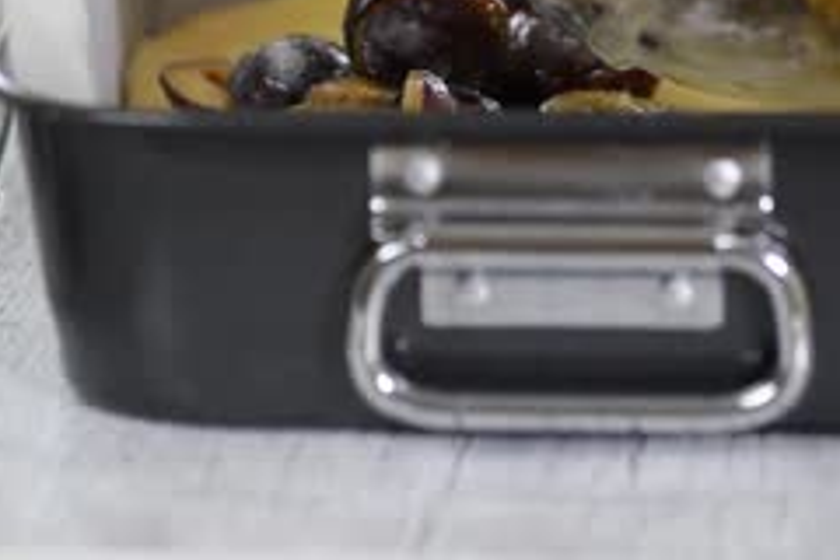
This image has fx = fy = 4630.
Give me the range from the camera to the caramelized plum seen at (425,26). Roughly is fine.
approximately 101cm

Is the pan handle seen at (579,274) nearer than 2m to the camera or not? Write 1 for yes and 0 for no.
1

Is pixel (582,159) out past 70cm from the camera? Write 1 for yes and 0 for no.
1

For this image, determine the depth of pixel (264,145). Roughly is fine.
approximately 93cm

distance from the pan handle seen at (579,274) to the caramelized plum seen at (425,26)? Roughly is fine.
approximately 10cm

